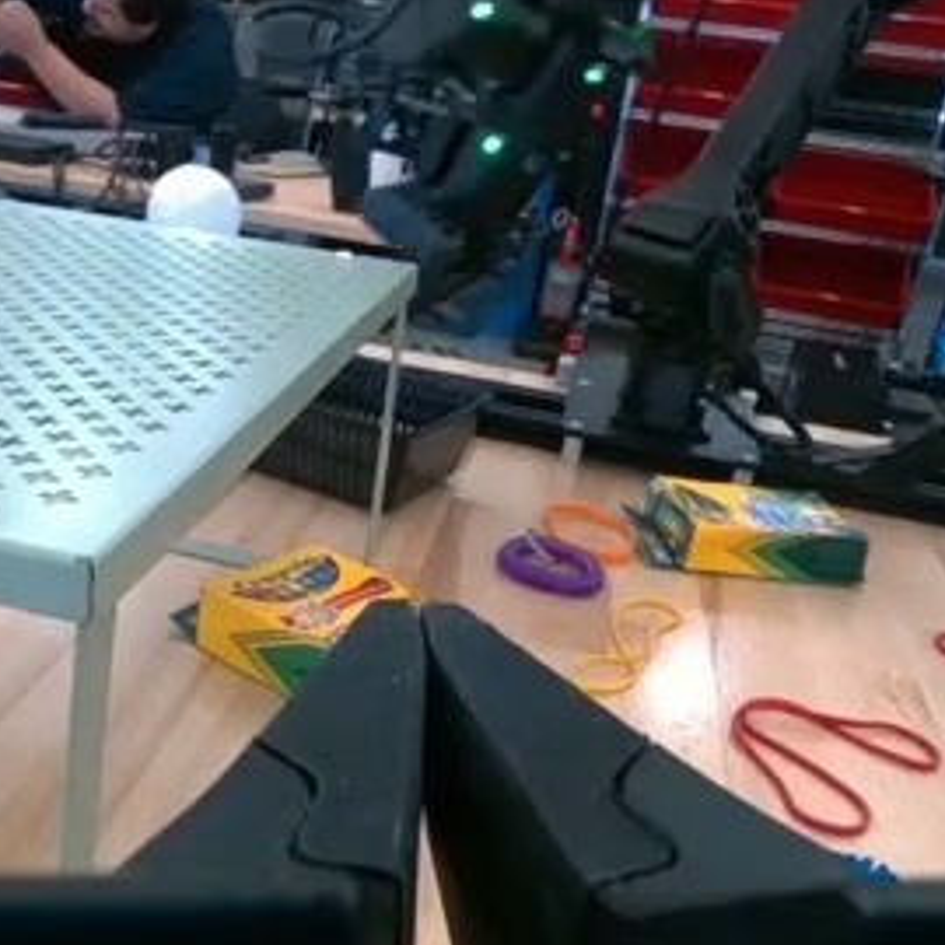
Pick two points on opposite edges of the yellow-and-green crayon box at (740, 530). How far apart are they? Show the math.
True span ≈ 10.8 cm
Opposite edges: (653, 520), (865, 545)
Span in pixels = √((865 − 653)² + (545 − 520)²) = 213 px
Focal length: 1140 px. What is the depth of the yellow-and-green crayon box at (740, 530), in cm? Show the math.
Distance from the camera = focal length × true span ÷ span in pixels = 1140 × 10.8 ÷ 213 = 57.8 cm
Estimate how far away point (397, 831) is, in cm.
6.5
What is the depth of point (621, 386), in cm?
76.8
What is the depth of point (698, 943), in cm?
4.7
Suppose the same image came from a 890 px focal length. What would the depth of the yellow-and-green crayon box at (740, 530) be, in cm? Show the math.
Distance from the camera = focal length × true span ÷ span in pixels = 890 × 10.8 ÷ 213 = 45.1 cm
